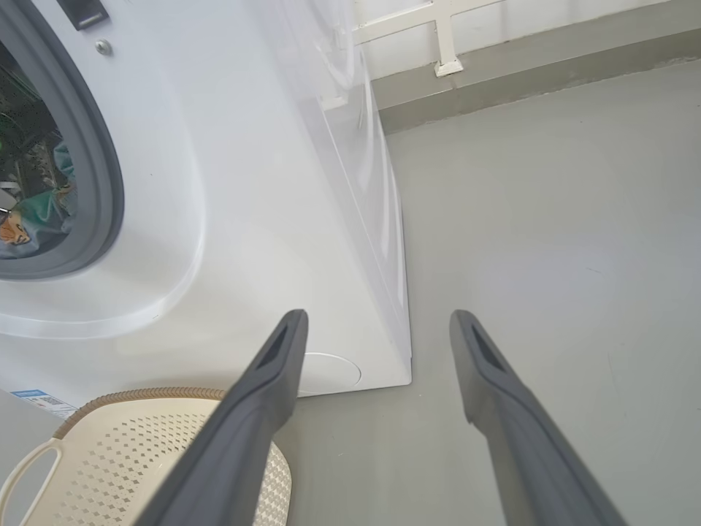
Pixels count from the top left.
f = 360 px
(1) distance camera the washing machine at <250, 183>
Solution: Somewhere near 23.8 centimetres.
(2) Looking at this photo, what's the depth of the basket at <142, 453>?
Solution: Roughly 48.5 centimetres from the viewpoint.
(3) Looking at this photo, what's the depth of the spot at <698, 318>?
Solution: Depth: 38.6 centimetres.
(4) How far is the spot at <282, 57> from me, looking through this camera?
Solution: Roughly 18.9 centimetres.
